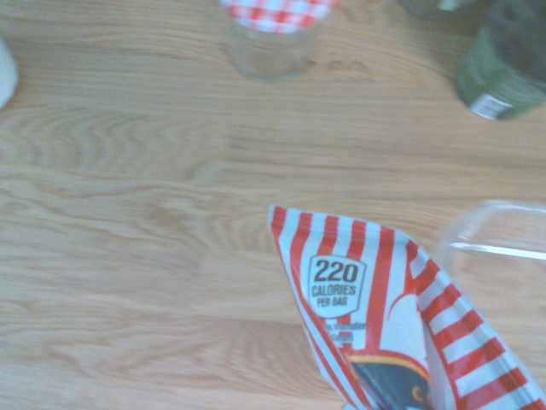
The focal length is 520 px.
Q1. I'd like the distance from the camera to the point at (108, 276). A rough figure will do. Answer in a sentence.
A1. The camera's distance to the point at (108, 276) comes out to 38 centimetres.

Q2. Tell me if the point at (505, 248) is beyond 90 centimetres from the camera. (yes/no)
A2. no

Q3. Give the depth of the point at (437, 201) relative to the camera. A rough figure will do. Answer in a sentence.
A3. The point at (437, 201) appears at a camera distance of 40 centimetres.

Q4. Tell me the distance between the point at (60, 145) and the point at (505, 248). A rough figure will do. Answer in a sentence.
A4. The point at (505, 248) lies at a distance from the point at (60, 145) of about 35 centimetres.

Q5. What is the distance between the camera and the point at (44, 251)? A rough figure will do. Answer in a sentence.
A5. Looking through the camera, the point at (44, 251) is about 38 centimetres away.

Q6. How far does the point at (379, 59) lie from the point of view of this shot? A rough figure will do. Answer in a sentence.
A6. The photo places the point at (379, 59) at a depth of 42 centimetres.

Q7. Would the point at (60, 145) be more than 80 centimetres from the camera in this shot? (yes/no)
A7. no

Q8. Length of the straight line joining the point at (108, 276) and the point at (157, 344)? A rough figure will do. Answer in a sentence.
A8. Going straight from the point at (108, 276) to the point at (157, 344) covers 6 centimetres.

